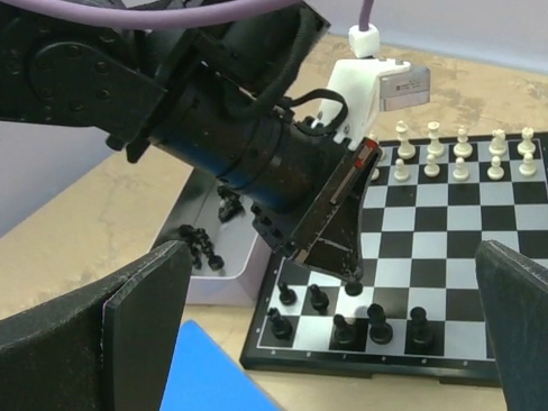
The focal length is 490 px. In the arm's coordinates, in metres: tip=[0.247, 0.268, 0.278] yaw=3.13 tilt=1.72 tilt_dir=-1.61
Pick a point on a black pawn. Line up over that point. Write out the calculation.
Black pawn: at (378, 332)
Spot straight below the gripper: below the image
Gap right in the image ≈ -0.019 m
Gap up in the image ≈ 0.120 m
Image right, in the arm's axes = (cos(yaw), sin(yaw)) = (cos(3.13), sin(3.13)) = (-1.000, 0.012)
Image up, in the arm's axes = (-sin(yaw), cos(yaw)) = (-0.012, -1.000)
Move = gap right × image right + gap up × image up = -0.019 × (-1.000, 0.012) + 0.120 × (-0.012, -1.000) = (0.018, -0.120) m
Goal = tip + move = (0.247, 0.268) + (0.018, -0.120) = (0.265, 0.148) m
Distance to move = √(0.018² + (-0.120)²) = 0.121 m
Lined up before moving (within 0.02 m)? 0.121 ≥ 0.02, so no
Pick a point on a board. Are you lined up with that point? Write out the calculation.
Board: at (428, 216)
Spot straight below the gripper: below the image
Gap right in the image ≈ 0.037 m
Gap up in the image ≈ 0.243 m
Image right, in the arm's axes = (cos(yaw), sin(yaw)) = (cos(3.13), sin(3.13)) = (-1.000, 0.012)
Image up, in the arm's axes = (-sin(yaw), cos(yaw)) = (-0.012, -1.000)
Move = gap right × image right + gap up × image up = 0.037 × (-1.000, 0.012) + 0.243 × (-0.012, -1.000) = (-0.040, -0.243) m
Goal = tip + move = (0.247, 0.268) + (-0.040, -0.243) = (0.207, 0.025) m
Distance to move = √((-0.040)² + (-0.243)²) = 0.246 m
Lined up (within 0.02 m)? 0.246 ≥ 0.02, so no
